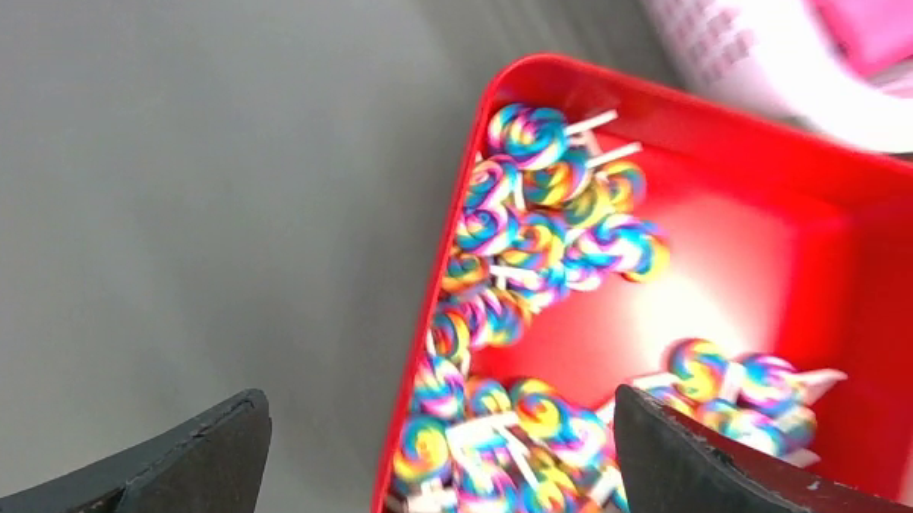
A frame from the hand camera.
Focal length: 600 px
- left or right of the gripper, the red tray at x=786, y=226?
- right
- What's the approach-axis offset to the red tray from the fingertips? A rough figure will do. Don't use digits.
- twelve centimetres
